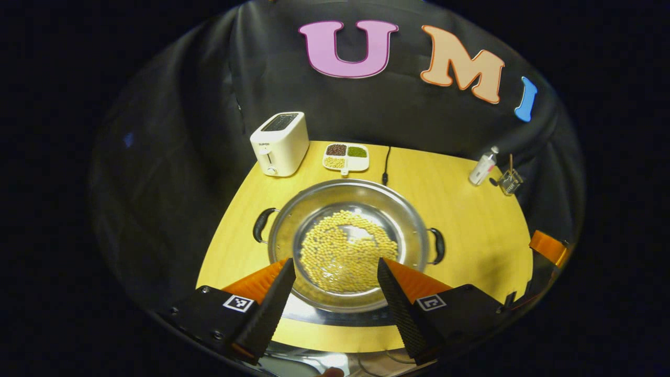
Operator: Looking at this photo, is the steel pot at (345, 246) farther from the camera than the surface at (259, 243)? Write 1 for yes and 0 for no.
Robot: 0
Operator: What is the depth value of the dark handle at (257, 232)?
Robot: approx. 0.416 m
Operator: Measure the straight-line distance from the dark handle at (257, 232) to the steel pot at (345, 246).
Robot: approx. 0.253 m
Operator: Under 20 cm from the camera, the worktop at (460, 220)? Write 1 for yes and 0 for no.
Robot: 0
